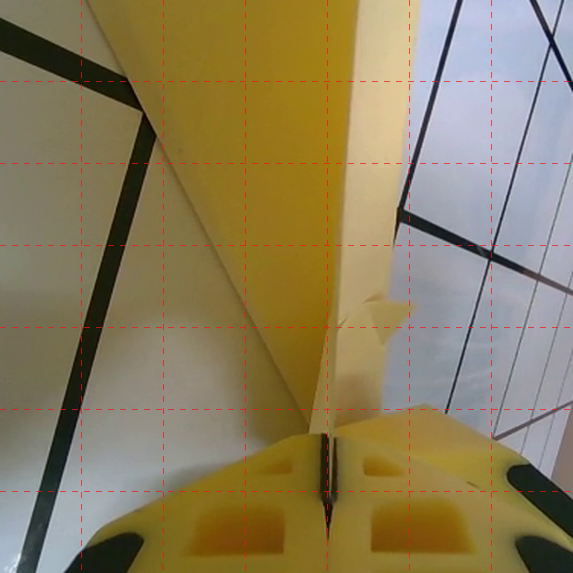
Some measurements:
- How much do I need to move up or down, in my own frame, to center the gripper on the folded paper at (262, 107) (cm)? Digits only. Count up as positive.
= +4.4
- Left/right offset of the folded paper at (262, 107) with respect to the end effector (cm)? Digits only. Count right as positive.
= -1.3
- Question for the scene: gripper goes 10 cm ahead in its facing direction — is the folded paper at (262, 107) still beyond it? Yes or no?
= No
